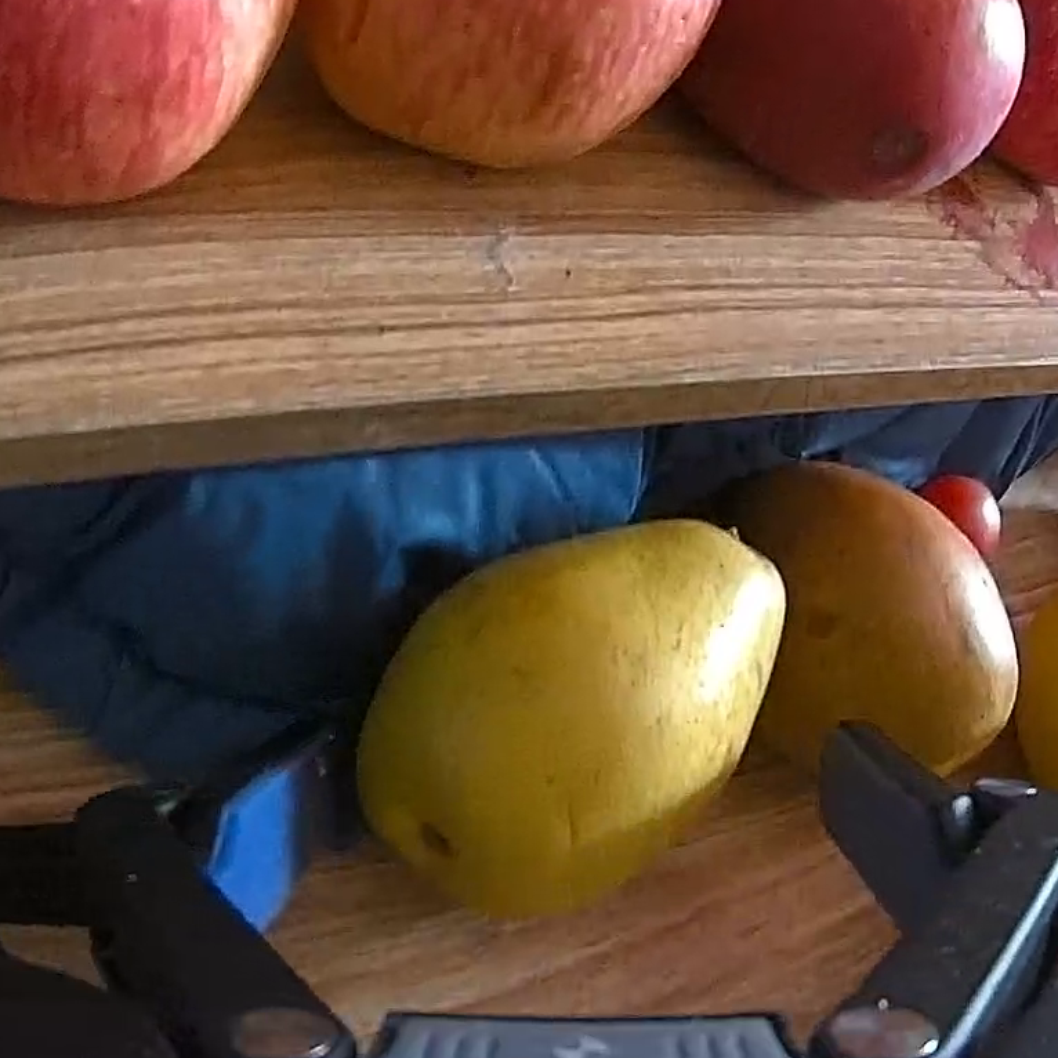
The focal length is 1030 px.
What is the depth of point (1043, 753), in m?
0.194
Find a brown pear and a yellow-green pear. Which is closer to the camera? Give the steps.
Brown pear: pixel (879, 623), depth ~ 16.7 cm
Yellow-green pear: pixel (576, 707), depth ~ 13.5 cm
Comparison: 13.5 < 16.7
Answer: yellow-green pear
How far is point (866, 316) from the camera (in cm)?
17.1
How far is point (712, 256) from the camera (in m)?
0.164
